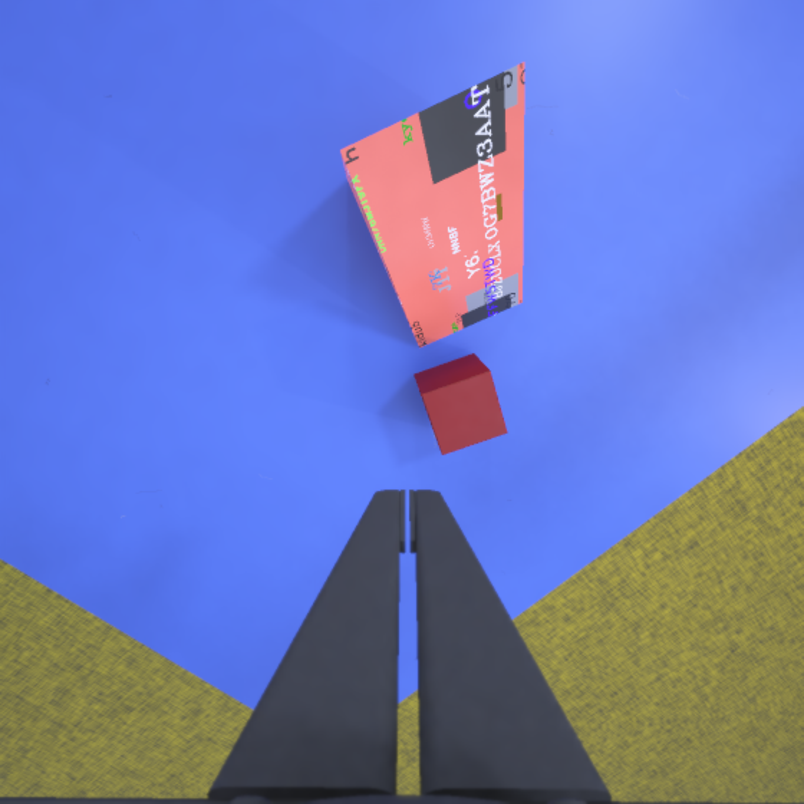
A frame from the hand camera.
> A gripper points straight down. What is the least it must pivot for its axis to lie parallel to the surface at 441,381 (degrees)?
1 deg
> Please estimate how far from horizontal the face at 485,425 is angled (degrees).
0 deg
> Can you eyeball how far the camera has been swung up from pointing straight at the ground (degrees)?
21 deg
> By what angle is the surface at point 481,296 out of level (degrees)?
43 deg
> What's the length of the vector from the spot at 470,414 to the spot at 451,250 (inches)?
4 inches
